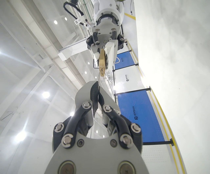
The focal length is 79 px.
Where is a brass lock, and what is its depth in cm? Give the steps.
Position in the image: (102, 62)
Edges: (102, 48), (102, 76)
Span in pixels = 76 - 48 = 28 px
Physical span ≈ 5.2 cm
Distance from the camera = focal length · physical span / span in pixels = 79 · 5.2 / 28 = 14.7 cm
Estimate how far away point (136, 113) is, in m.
2.09
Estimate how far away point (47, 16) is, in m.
3.01
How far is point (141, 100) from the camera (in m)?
2.28
